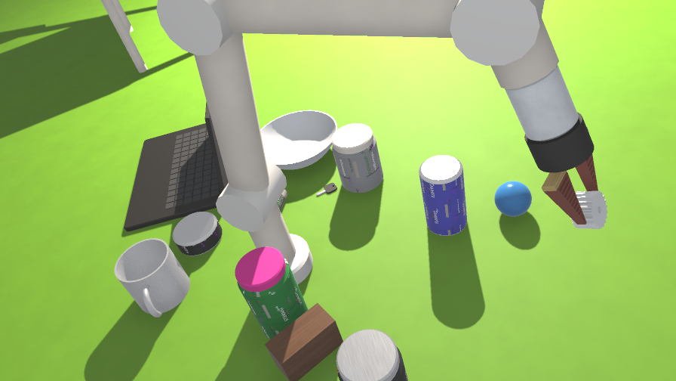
Question: How far into the scene is the mug seen at (158, 283), counting from the camera? In inches, please.
Answer: I'd estimate 32.4 inches.

Question: Can you tell me whether the block seen at (305, 342) or the ball seen at (513, 198) is closer to the camera?
Answer: The block is in front.

Question: If I drew a straight line from the mug seen at (158, 283) to the ball seen at (513, 198), how long would it be? In inches, please.
Answer: Best guess: 22.5 inches.

Question: distance from camera to the spot at pixel (271, 78)? In inches, please.
Answer: 54.2 inches, roughly.

Question: How far apart, point to point, are the can seen at (444, 194) and the block seen at (305, 342)? In inches, please.
Answer: Around 11.6 inches.

Question: Farther one, the spot at pixel (224, 113) or the can seen at (444, 194)?
Answer: The can seen at (444, 194), I'd say.

Question: Estimate the camera's range to the spot at pixel (185, 246). In inches, please.
Answer: It's 36.3 inches away.

Question: Can you tell me whether the spot at pixel (379, 39) or the spot at pixel (453, 220) is closer to the camera?
Answer: It looks like the spot at pixel (453, 220) is nearer.

